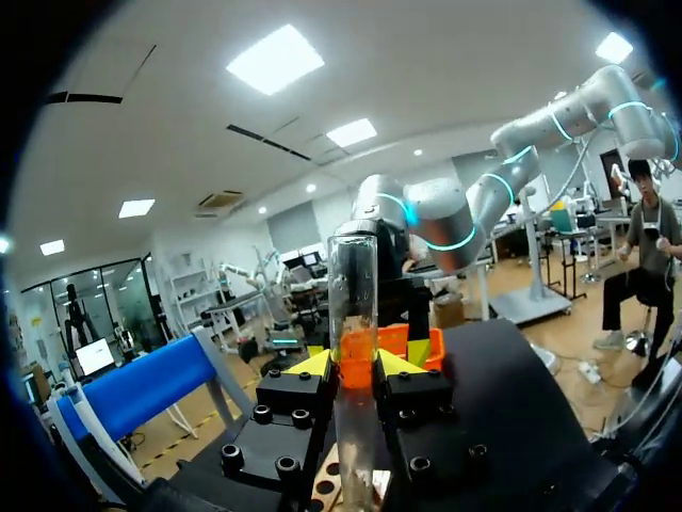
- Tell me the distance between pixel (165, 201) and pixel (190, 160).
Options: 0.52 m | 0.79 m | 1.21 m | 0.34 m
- 1.21 m
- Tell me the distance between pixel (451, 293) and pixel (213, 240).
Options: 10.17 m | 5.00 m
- 5.00 m
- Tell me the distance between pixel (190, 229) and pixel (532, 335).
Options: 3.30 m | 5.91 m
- 5.91 m
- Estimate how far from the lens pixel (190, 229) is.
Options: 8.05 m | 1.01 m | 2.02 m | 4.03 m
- 4.03 m
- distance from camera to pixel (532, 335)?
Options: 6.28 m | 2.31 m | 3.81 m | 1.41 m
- 1.41 m
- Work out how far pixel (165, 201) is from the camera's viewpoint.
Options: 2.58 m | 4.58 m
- 2.58 m
